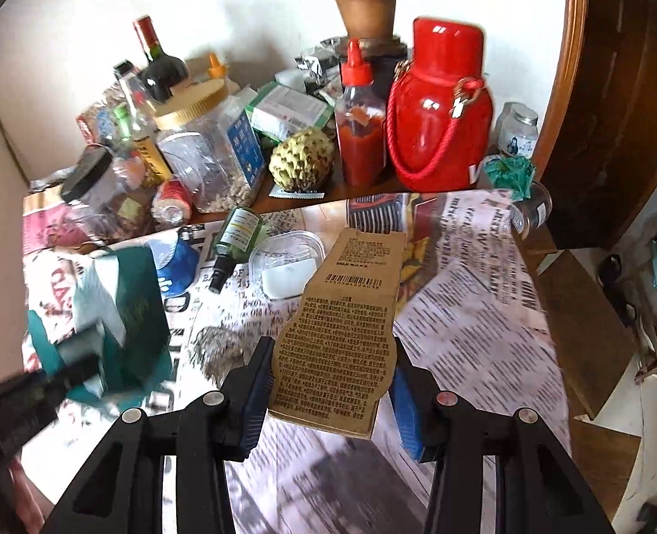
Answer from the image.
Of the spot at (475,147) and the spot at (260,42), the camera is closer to the spot at (475,147).
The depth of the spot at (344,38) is 24.9 centimeters.
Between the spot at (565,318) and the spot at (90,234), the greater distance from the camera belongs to the spot at (565,318).
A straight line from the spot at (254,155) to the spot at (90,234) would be 25.6 centimeters long.
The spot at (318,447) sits 18.4 centimeters from the camera.
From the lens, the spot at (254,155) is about 32.7 centimeters away.
